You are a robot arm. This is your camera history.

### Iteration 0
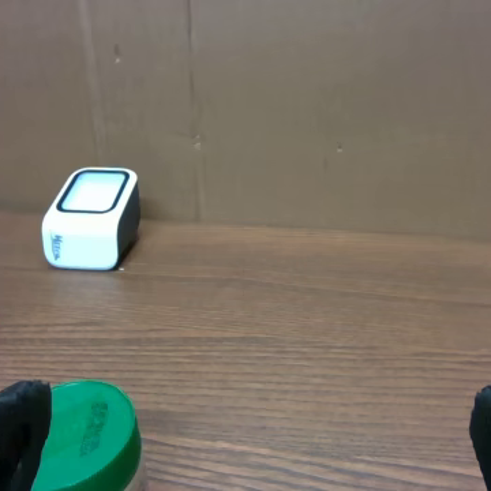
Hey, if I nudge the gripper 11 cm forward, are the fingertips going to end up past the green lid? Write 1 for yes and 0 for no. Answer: 1
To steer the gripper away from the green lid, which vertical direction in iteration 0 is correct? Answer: Up.

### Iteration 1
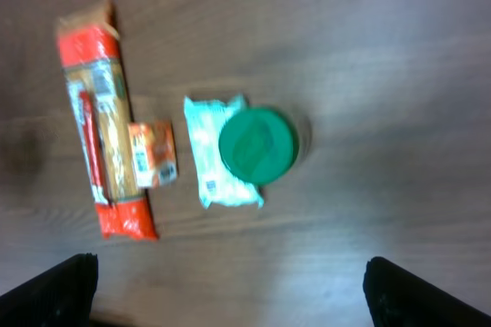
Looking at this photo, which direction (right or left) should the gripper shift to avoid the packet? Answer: Right.
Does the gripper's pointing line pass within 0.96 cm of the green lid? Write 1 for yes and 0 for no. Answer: 0
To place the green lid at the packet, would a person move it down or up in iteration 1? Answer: Down.
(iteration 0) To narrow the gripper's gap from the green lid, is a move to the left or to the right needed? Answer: Left.
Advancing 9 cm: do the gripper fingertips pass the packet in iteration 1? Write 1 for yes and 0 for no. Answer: 0
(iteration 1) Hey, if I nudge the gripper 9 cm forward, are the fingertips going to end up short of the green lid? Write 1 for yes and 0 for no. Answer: 1
